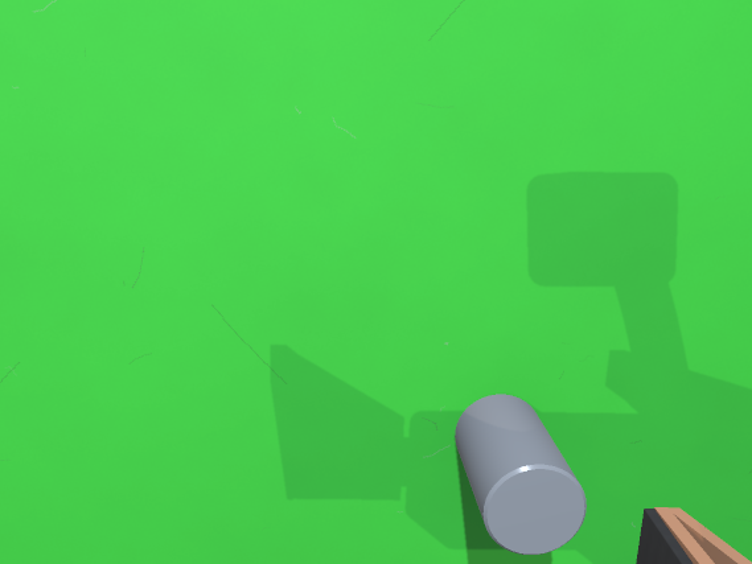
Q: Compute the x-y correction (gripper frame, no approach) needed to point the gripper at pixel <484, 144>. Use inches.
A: right 2.1, up 1.4
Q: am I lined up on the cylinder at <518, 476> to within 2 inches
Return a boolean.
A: false
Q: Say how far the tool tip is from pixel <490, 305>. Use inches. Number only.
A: 6.0
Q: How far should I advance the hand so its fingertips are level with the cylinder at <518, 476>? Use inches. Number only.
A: 3.7
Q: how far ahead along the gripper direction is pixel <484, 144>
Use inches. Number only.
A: 5.5
